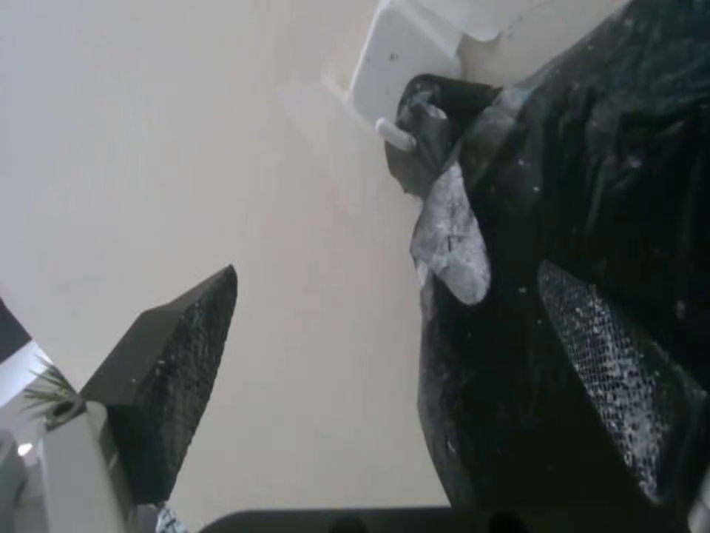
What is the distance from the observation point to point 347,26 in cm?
21.2

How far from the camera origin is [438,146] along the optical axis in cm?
17.1

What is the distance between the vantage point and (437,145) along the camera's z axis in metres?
0.171

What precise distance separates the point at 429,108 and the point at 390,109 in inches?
1.21

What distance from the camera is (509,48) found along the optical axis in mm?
173

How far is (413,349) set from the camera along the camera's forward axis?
29.0cm

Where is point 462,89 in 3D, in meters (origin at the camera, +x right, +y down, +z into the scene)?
(0.051, -0.064, 0.174)

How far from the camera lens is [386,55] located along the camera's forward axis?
0.189 meters

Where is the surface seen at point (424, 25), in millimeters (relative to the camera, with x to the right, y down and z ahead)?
(34, -90, 178)

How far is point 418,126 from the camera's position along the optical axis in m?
0.175

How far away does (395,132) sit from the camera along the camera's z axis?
17.1cm

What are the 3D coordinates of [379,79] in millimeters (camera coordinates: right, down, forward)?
(13, -76, 195)

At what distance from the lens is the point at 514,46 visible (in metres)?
0.172
